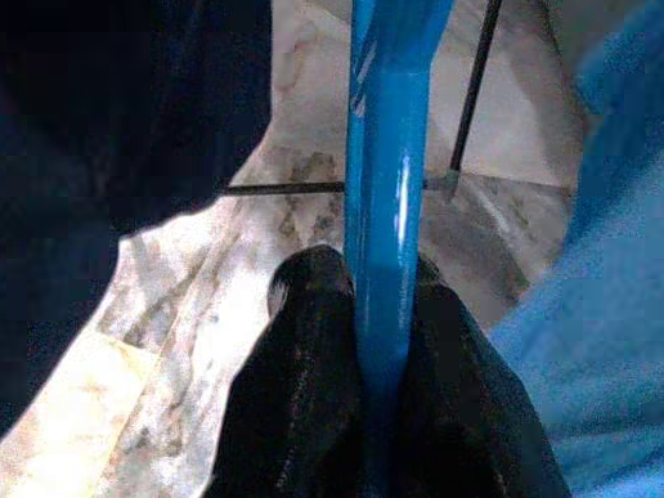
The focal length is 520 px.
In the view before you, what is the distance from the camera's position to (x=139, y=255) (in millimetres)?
824

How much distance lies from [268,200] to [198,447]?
0.405 metres

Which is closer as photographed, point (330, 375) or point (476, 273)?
point (330, 375)

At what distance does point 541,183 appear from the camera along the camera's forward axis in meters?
0.976

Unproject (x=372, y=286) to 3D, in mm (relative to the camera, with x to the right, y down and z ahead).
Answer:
(5, 4, 63)

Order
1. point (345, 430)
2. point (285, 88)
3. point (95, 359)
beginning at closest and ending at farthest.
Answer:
1. point (345, 430)
2. point (95, 359)
3. point (285, 88)

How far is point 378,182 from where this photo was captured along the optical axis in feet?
0.203

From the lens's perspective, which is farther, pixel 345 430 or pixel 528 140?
pixel 528 140

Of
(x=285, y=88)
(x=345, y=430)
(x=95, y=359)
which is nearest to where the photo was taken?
(x=345, y=430)

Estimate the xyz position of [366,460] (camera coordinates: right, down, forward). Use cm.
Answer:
(0.4, 2.7, 6.7)

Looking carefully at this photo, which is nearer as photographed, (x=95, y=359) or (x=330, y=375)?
(x=330, y=375)

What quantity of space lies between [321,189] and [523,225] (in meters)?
0.362

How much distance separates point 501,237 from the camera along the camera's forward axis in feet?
3.018

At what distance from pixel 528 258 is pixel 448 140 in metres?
0.263

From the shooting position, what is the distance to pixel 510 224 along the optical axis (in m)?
0.932

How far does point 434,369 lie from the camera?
61 millimetres

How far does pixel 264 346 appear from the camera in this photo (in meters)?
0.067

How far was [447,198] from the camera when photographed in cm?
93.7

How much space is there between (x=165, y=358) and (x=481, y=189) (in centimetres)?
61.2

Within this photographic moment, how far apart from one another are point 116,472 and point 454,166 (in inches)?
27.33

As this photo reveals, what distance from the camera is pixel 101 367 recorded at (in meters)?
0.744

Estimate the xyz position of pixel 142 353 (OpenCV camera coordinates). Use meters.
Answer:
(-0.279, 0.153, 0.760)

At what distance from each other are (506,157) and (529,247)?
0.185 metres
